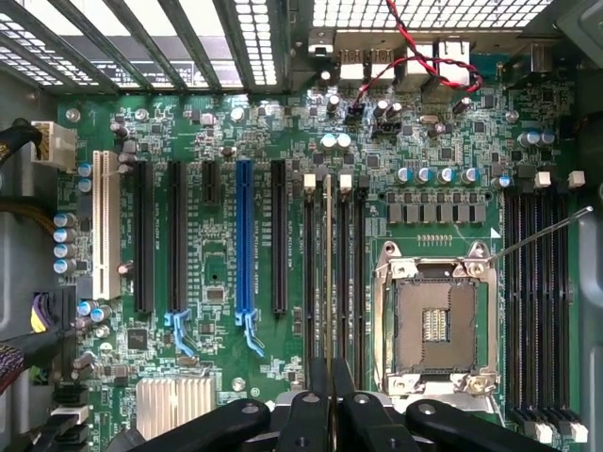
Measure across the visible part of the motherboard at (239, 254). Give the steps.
True size: about 31.6 cm
Opposite edges: (56, 255), (572, 253)
Size in pixels = sqrt((572 - 56)^2 + (255 - 253)^2) = 516 px
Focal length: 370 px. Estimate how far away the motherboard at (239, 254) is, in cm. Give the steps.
Depth = focal length * true size / size in pixels = 370 * 31.6 / 516 = 22.7 cm
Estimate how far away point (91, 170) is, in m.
0.220
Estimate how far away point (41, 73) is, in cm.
19.9
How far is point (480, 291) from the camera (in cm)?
23.0
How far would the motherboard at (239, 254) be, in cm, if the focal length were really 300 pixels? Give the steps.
Depth = focal length * true size / size in pixels = 300 * 31.6 / 516 = 18.4 cm
